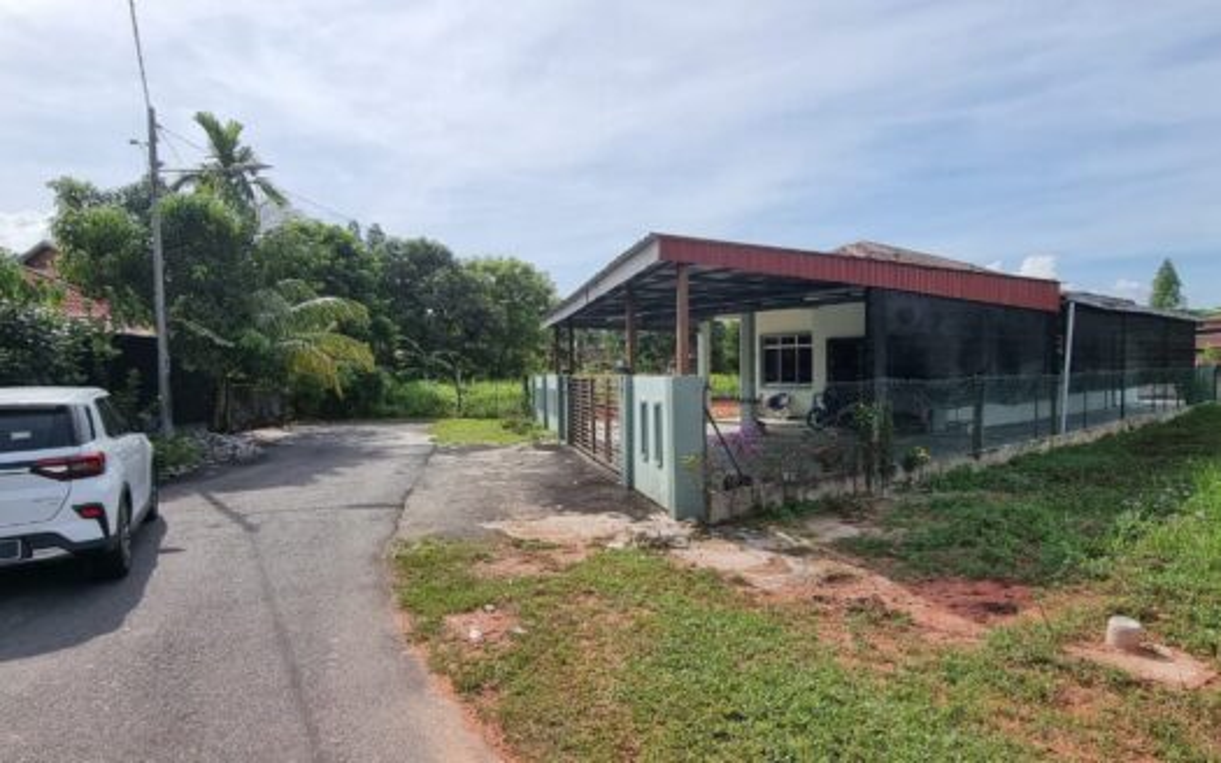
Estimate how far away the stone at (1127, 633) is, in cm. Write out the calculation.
Endpoints: (1104, 633), (1144, 633)
Real size ≈ 25.2 cm
Apparent size = 1144 − 1104 = 40 px
Focal length ≈ 700 px
Depth = focal length × real size / apparent size = 700 × 25.2 / 40 = 441.0 cm
